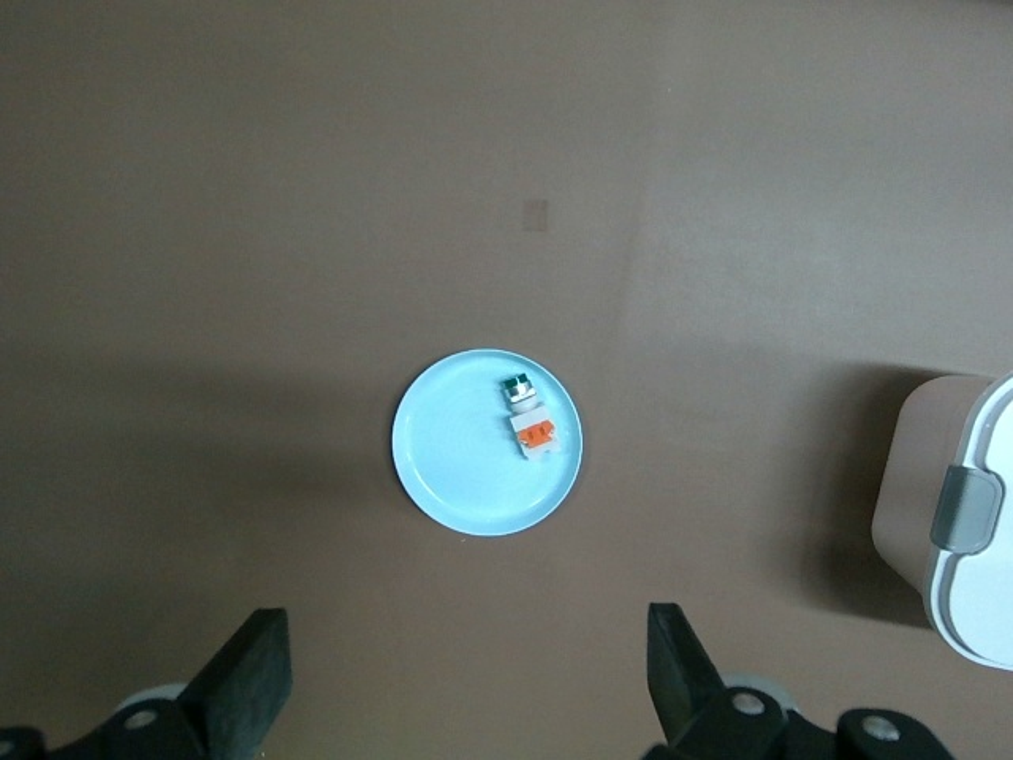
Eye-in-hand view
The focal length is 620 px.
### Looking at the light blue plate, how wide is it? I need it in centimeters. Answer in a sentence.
The true width of the light blue plate is 18 cm.

